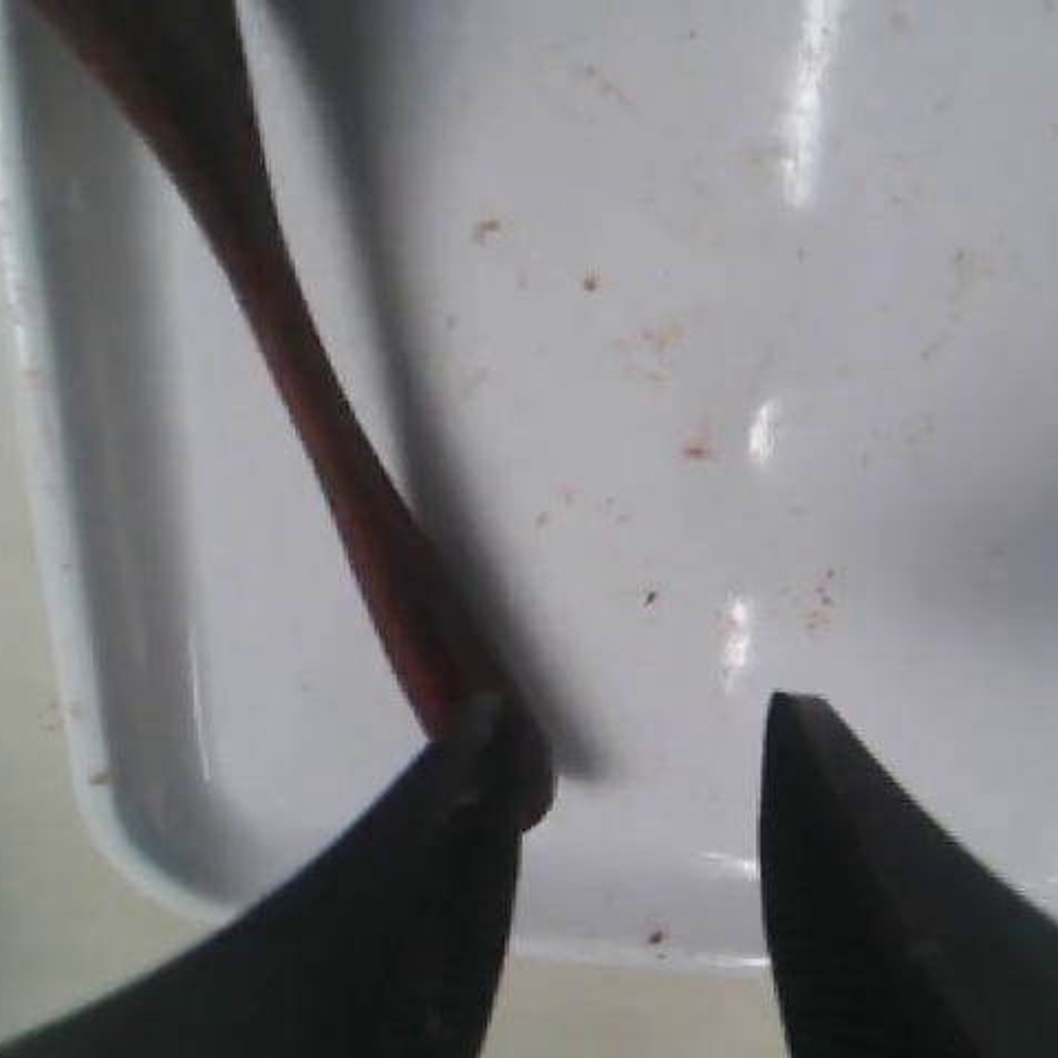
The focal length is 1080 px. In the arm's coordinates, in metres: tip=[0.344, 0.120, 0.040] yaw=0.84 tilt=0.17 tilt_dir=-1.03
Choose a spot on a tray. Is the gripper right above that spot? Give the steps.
Tray: at (882, 358)
Spot straight below the gripper: (663, 522)
Gap right in the picture ≈ 0.031 m
Gap up in the picture ≈ 0.027 m
Picture right, in the arm's axes = (cos(yaw), sin(yaw)) = (cos(0.84), sin(0.84)) = (0.667, 0.745)
Picture up, in the arm's axes = (-sin(yaw), cos(yaw)) = (-0.745, 0.667)
Move = gap right · picture right + gap up · picture up = 0.031 · (0.667, 0.745) + 0.027 · (-0.745, 0.667) = (0.001, 0.041) m
Target = tip + move = (0.344, 0.120) + (0.001, 0.041) = (0.345, 0.161) m
Length of the move = √(0.001² + 0.041²) = 0.041 m
Lined up (within 0.02 m)? 0.041 ≥ 0.02, so no
